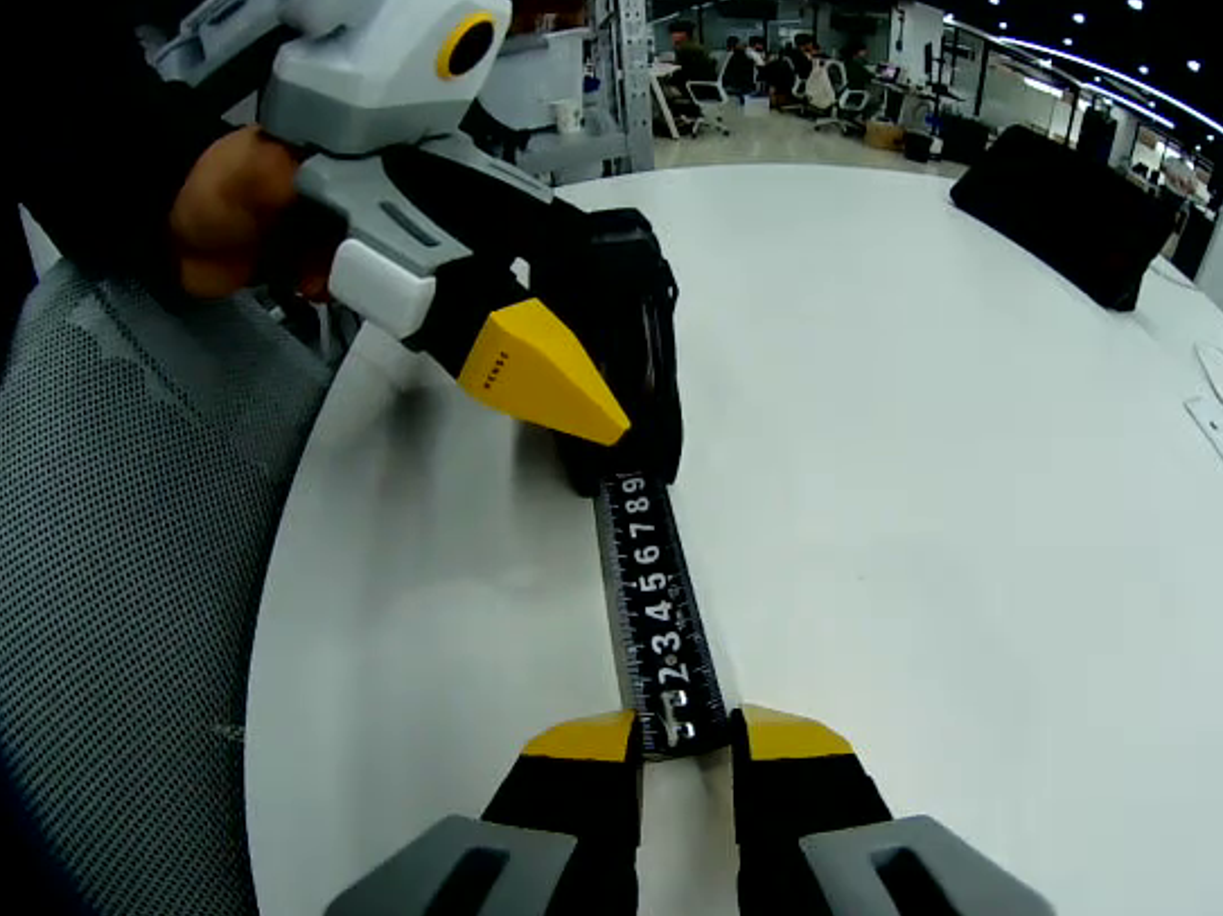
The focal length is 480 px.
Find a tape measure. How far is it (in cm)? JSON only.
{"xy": [671, 689], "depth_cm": 11.7}
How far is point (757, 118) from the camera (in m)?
3.856
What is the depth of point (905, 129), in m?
3.152
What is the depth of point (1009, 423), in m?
0.187
